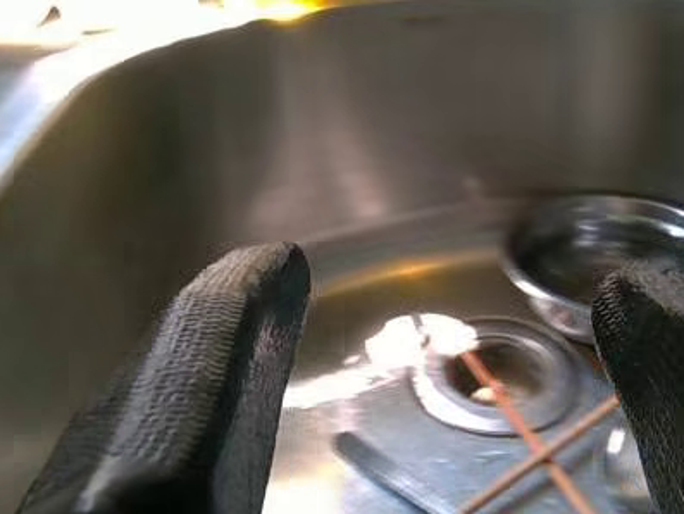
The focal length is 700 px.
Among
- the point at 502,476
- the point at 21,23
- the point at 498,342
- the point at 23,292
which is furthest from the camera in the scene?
the point at 498,342

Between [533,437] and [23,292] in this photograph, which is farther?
[533,437]

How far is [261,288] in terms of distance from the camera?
0.08 metres

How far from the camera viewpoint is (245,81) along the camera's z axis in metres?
0.45

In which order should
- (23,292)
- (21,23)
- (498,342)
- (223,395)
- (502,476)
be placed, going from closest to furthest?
(223,395) < (23,292) < (502,476) < (21,23) < (498,342)

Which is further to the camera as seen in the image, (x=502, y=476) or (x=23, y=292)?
(x=502, y=476)

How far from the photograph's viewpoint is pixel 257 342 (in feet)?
0.25

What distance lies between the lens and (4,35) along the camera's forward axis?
41.9cm

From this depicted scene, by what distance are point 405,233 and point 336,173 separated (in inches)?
2.83

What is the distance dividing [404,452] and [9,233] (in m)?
0.24

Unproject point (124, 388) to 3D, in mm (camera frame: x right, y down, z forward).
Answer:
(-20, 12, 67)

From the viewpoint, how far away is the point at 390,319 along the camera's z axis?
1.614 feet

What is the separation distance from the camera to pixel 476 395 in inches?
17.07

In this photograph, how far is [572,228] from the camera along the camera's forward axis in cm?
52.1

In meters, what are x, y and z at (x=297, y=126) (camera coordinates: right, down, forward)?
(-0.029, -0.088, 0.475)

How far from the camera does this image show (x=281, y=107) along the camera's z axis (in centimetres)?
46.6

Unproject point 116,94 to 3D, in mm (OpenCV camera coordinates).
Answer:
(-117, -86, 374)

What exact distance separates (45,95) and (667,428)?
1.079 ft

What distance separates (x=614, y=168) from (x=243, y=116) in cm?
26.9

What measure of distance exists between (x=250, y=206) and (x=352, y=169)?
81 mm

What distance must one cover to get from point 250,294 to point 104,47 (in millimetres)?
368

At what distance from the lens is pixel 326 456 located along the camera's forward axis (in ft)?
1.33

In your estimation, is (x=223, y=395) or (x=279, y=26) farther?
(x=279, y=26)
